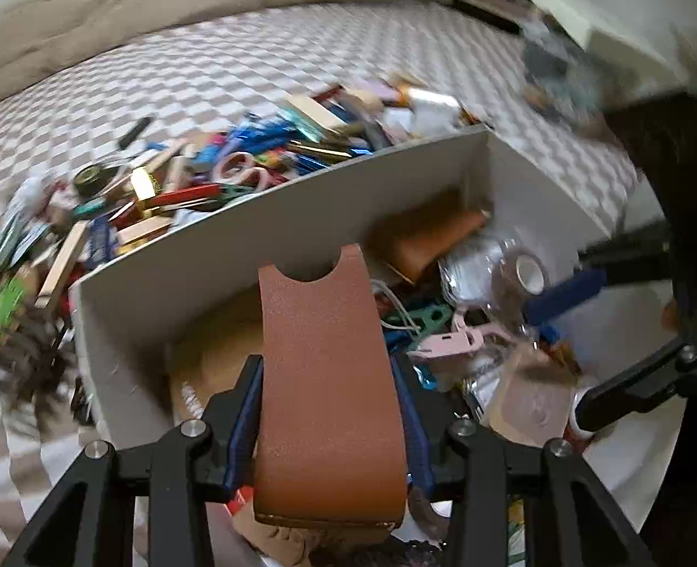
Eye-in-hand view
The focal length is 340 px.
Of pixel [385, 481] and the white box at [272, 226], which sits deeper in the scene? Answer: The white box at [272, 226].
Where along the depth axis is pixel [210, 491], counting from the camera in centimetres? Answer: 6.1 centimetres.
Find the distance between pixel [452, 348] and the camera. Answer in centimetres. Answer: 21.1 centimetres.
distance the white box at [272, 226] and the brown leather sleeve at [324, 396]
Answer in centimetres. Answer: 11.0 centimetres.
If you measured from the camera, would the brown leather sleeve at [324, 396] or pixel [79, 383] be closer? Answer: The brown leather sleeve at [324, 396].
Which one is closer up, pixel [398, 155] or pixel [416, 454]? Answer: Pixel [416, 454].
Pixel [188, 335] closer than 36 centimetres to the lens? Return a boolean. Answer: True
